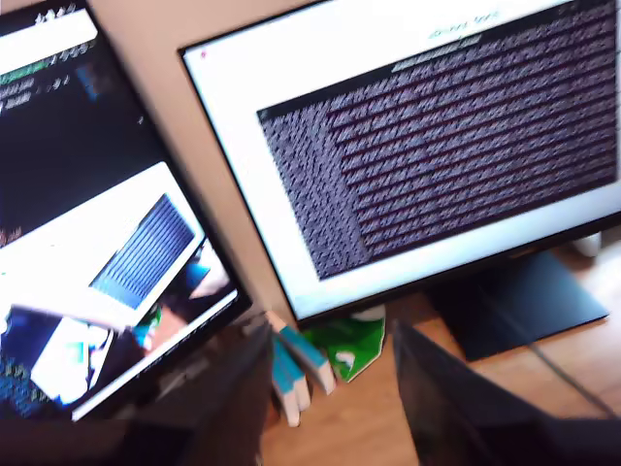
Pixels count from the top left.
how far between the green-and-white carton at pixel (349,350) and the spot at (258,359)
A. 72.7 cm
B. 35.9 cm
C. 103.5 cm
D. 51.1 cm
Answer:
D
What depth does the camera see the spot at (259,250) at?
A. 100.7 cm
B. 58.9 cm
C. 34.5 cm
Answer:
B
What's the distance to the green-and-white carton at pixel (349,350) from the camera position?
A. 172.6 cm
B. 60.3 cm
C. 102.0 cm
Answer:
B
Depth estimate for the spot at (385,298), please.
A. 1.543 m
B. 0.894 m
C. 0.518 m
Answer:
C
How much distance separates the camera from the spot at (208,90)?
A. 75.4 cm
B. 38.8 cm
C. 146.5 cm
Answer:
B
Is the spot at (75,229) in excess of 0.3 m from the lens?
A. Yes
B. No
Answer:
A
